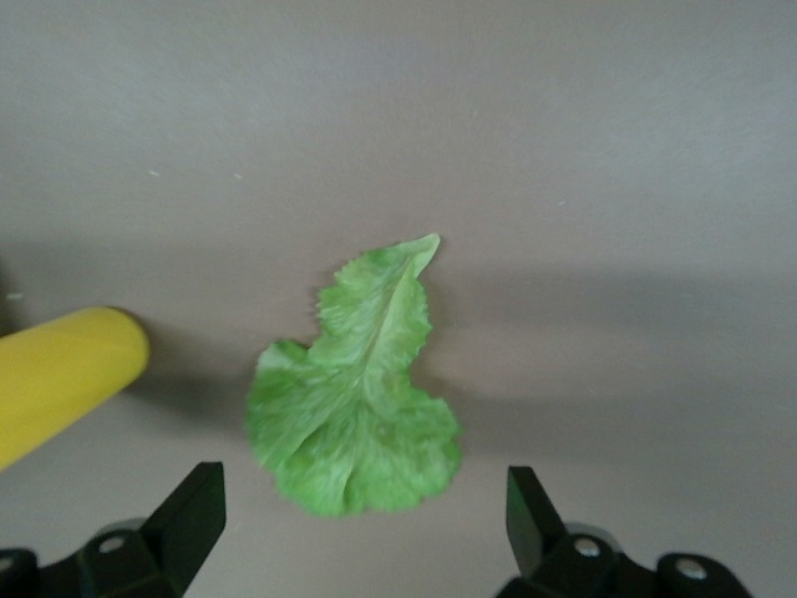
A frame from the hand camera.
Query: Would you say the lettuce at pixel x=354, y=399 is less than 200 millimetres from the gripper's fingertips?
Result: Yes
